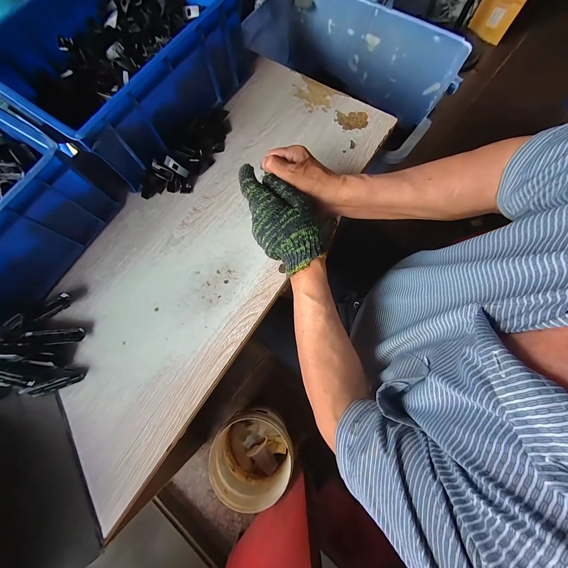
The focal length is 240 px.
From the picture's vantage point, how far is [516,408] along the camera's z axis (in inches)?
5.91

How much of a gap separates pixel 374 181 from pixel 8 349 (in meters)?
0.531

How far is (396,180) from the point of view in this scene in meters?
0.316

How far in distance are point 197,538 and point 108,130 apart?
1.243 m

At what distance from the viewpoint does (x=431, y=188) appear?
1.027ft

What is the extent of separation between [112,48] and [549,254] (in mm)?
656

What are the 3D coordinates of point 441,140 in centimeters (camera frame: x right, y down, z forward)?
(104.8, -95.7, 163.4)

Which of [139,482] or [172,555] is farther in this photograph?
[172,555]

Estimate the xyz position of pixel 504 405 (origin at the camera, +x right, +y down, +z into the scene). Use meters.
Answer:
(0.141, 0.077, 0.156)

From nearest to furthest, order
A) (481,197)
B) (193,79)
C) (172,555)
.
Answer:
1. (481,197)
2. (193,79)
3. (172,555)

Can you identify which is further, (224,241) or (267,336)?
(267,336)

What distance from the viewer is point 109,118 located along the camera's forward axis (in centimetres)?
31.9

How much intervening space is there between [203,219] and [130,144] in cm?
14.2

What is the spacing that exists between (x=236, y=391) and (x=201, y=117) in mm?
976

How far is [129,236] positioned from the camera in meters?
0.406

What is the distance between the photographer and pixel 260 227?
1.081 ft

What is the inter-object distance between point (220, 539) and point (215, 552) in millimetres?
36

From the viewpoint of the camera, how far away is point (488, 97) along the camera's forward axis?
1503 mm

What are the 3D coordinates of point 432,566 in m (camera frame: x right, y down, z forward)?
(0.103, 0.197, 0.170)

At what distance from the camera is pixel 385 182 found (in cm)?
31.7

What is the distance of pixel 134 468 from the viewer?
0.324m

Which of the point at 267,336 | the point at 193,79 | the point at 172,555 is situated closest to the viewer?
the point at 193,79

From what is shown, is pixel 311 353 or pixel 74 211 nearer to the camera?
pixel 311 353
